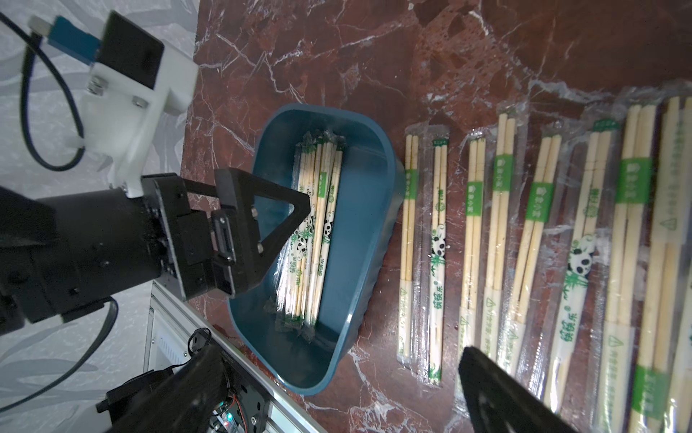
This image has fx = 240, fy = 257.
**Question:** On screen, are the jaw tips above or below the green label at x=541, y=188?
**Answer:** below

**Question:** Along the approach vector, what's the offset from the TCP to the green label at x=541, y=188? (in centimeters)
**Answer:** 10.5

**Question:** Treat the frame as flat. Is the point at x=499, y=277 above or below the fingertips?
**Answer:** above

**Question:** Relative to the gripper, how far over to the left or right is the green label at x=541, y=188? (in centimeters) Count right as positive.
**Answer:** +14.6

